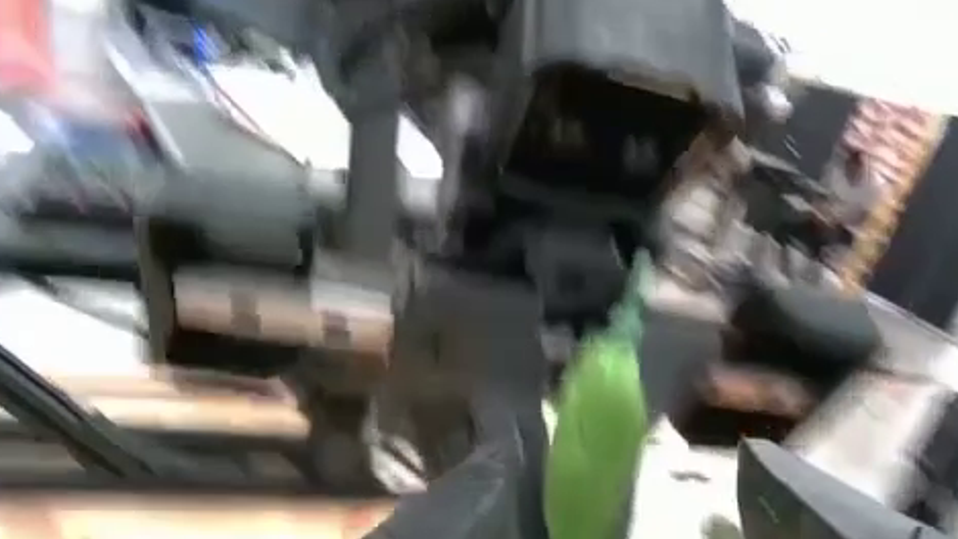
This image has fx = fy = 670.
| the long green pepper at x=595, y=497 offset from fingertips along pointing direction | 0.5 cm |
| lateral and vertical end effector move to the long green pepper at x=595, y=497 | 0.6 cm left / 0.8 cm down |
